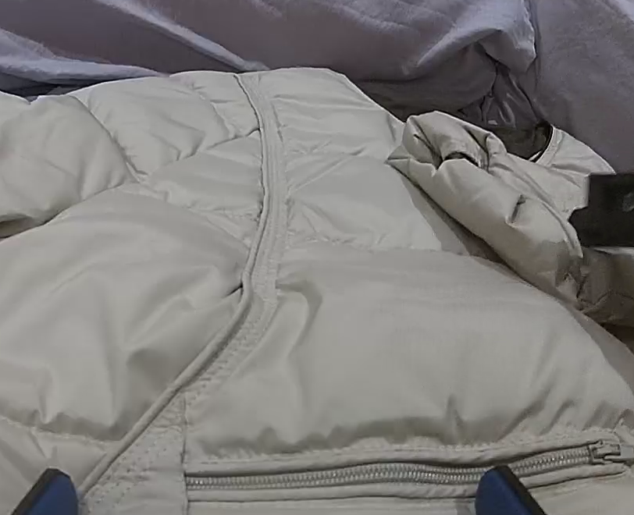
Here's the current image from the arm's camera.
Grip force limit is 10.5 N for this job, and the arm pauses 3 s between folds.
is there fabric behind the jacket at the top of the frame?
Yes, greyish-purple fabric.
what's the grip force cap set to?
The grip force cap is 10.5 N.
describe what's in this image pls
A puffy beige jacket with a zipper lies in front of wrinkled greyish-purple fabric, with dark blue gripper tips at the bottom edge and a dark object at the right.
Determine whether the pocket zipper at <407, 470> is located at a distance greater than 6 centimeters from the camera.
yes
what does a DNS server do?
It translates domain names into IP addresses.
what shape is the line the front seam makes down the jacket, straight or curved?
It's a curved line that bends as it runs down the jacket.
